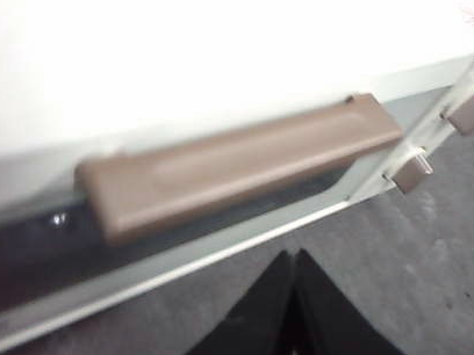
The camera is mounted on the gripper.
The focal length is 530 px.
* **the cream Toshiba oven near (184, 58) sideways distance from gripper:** 4.2 centimetres left.
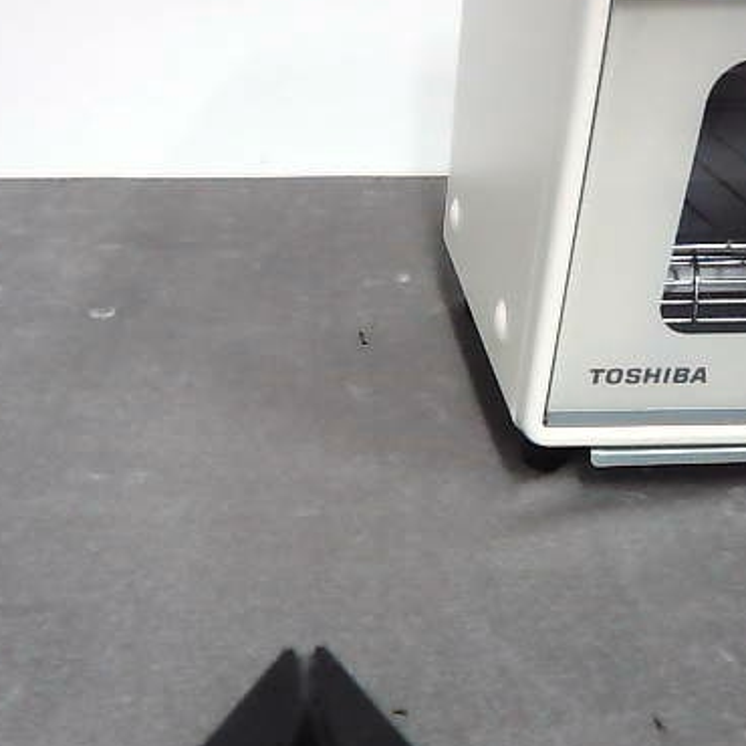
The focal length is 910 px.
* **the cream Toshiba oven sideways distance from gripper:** 11.6 centimetres right.
